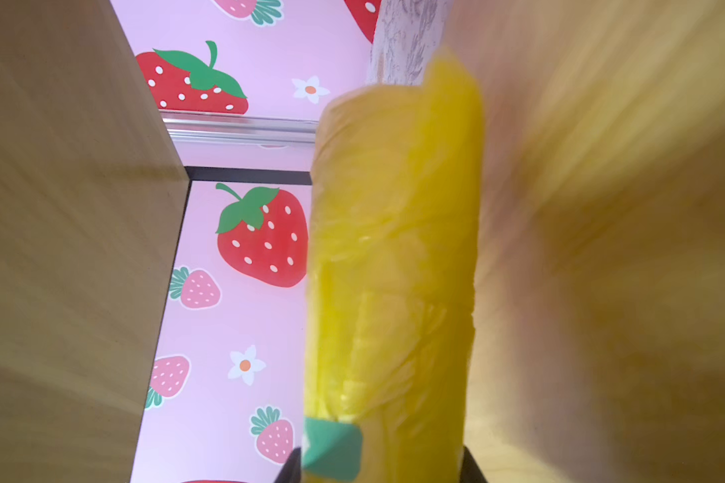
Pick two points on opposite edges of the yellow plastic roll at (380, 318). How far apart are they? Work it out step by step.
True span ≈ 3.8 cm
Edge pixels: (308, 315), (472, 322)
Apparent span = √((472 - 308)² + (322 - 315)²) = 164 px
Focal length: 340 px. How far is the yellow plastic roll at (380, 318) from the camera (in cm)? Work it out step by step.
Distance = focal length · true span / apparent span = 340 · 3.8 / 164 = 7.9 cm
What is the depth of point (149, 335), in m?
0.18
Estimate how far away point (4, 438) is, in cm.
9.4
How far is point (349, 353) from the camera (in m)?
0.07
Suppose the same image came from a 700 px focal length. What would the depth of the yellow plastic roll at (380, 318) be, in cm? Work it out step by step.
Distance = focal length · true span / apparent span = 700 · 3.8 / 164 = 16.2 cm
